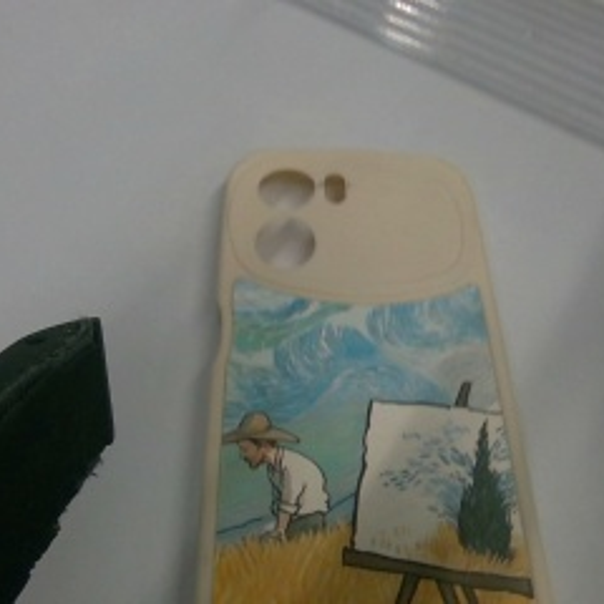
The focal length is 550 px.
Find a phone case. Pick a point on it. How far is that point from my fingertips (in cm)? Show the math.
Where the fingertips would meet: pixel (373, 338), depth ≈ 11.4 cm
Phone case: pixel (368, 507), depth ≈ 12.9 cm
Ahead = object depth - fingertip depth = 12.9 - 11.4 = 1.5 cm
Right of the fingertips ≈ 0.0 cm
Down from the fingertips ≈ 4.1 cm
Total distance = √(ahead² + right² + down²) = √(1.5² + 0.0² + 4.1²) = 4.4 cm
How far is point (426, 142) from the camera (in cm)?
20.7
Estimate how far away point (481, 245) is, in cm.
17.2
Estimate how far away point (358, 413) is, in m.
0.140
